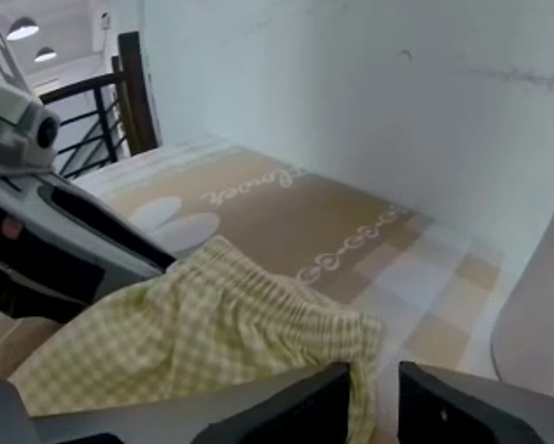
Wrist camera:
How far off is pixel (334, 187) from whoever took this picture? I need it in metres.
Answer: Roughly 0.288 m.
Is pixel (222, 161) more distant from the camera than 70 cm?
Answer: No.
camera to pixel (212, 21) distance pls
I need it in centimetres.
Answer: Roughly 43.5 cm.
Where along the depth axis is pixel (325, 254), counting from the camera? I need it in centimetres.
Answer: Roughly 19.6 cm.
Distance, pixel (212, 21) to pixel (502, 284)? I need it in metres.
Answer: Roughly 0.575 m.
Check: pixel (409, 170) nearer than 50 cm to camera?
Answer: Yes.
